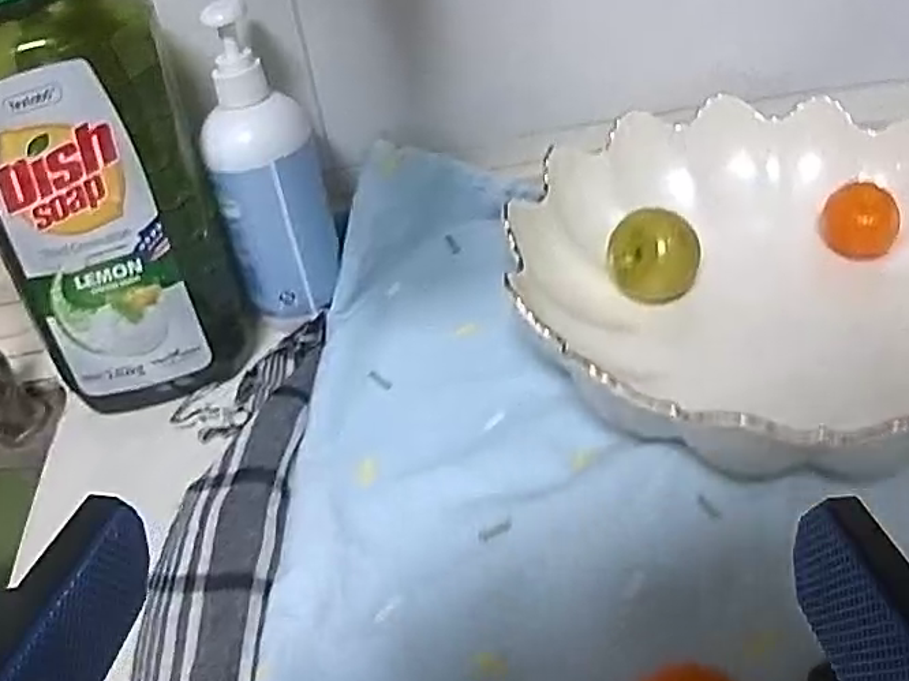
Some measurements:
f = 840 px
If this picture were projected onto a translucent screen, which side would the pump bottle near 261,160 be on for someone watching from behind it: left or right?
right
To make the green fruit near 653,257 bump the pump bottle near 261,160 by a sideways shove, should the shove go rightward or leftward, as the camera sees it?
leftward
If a robot asked for the leftmost of the green fruit near 653,257 and the small orange fruit near 860,219 picked the green fruit near 653,257, did it make a mistake?
no
Suppose someone pokes the small orange fruit near 860,219 so it slides left in the picture; does it go toward the centre or away from the centre of the frame?
toward the centre
